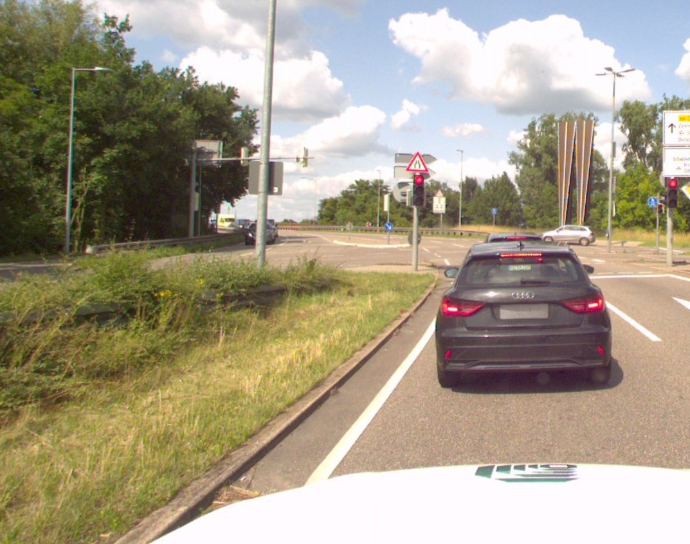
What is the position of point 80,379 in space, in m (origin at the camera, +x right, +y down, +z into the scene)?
(-1.84, 0.76, 5.42)

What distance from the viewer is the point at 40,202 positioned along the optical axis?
3892 cm

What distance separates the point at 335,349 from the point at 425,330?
236cm

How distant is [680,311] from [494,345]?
624 centimetres

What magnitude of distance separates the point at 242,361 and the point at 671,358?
15.5ft

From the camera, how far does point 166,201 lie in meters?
49.4

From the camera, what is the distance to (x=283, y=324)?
30.2 feet

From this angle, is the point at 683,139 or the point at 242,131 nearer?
the point at 683,139

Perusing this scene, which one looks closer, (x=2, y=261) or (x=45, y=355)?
(x=45, y=355)

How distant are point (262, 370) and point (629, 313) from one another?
6.52 m

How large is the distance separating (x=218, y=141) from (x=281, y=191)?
36.7 m

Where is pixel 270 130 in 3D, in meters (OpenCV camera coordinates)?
(-1.19, -2.51, 11.76)

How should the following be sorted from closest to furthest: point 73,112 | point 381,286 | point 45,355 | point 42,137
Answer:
point 45,355, point 381,286, point 73,112, point 42,137

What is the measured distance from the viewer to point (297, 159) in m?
40.9

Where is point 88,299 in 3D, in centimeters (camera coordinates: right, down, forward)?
(-228, 23, 684)

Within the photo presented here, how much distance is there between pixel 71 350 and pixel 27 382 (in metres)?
0.63

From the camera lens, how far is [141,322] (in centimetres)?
732

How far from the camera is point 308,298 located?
38.9 ft

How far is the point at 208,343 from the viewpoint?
776 centimetres

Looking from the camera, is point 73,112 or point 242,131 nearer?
point 73,112

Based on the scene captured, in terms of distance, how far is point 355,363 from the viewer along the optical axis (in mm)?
7311

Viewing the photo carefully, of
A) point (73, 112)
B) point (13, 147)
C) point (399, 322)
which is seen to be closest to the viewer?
point (399, 322)

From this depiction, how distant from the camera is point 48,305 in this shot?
6.23 meters
